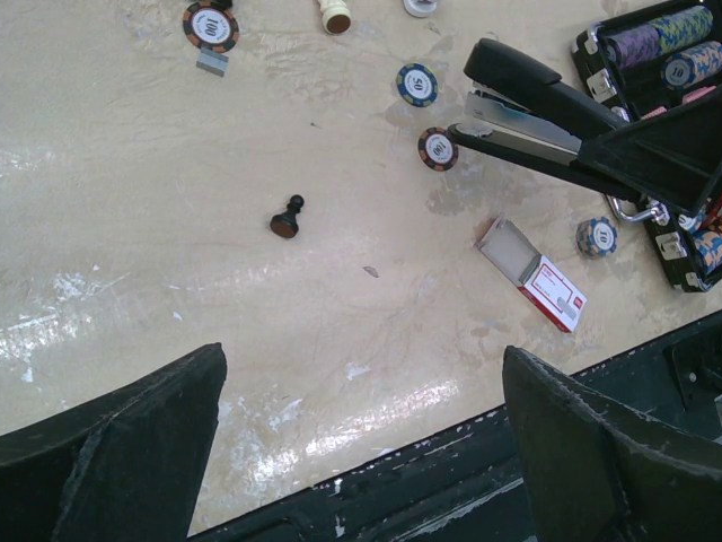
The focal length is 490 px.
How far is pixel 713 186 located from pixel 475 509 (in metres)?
0.295

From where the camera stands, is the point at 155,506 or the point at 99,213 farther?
the point at 99,213

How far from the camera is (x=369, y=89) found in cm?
41.1

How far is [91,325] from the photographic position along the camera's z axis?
31.8 cm

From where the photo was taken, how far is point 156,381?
11.1cm

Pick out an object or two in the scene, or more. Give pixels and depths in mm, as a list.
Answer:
- stapler (531, 95): 318 mm

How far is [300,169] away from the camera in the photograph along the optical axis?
38.1 centimetres

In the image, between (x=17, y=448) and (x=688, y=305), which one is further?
(x=688, y=305)

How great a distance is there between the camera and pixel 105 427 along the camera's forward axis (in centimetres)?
8.6

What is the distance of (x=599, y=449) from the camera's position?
0.260 feet

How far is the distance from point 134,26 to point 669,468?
0.405 metres

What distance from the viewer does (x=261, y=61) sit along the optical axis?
38.1 centimetres

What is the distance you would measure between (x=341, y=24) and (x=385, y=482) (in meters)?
0.366

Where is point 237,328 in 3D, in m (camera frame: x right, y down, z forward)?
(-0.087, 0.040, 0.349)

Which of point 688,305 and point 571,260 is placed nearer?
point 571,260

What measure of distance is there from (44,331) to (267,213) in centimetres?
16.0

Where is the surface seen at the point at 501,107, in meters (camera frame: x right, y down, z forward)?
(0.100, -0.115, 0.338)

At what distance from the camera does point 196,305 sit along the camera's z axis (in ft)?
1.120
